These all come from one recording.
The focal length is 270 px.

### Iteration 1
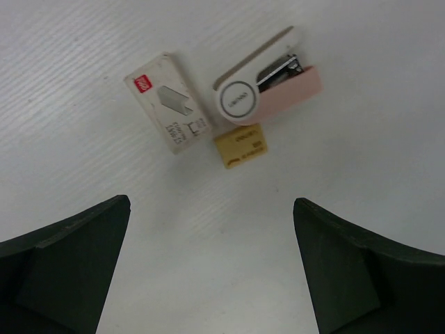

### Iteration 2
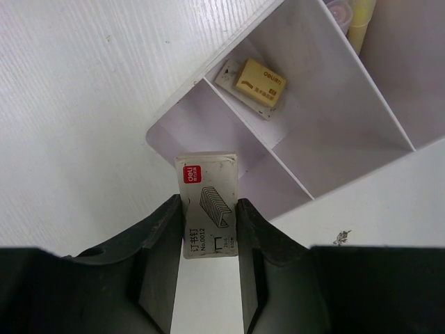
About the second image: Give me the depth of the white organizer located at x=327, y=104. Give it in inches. Seen from the camera, the white organizer located at x=327, y=104 lies at a depth of 6.6 inches.
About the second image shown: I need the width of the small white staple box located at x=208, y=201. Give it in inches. The breadth of the small white staple box located at x=208, y=201 is about 1.0 inches.
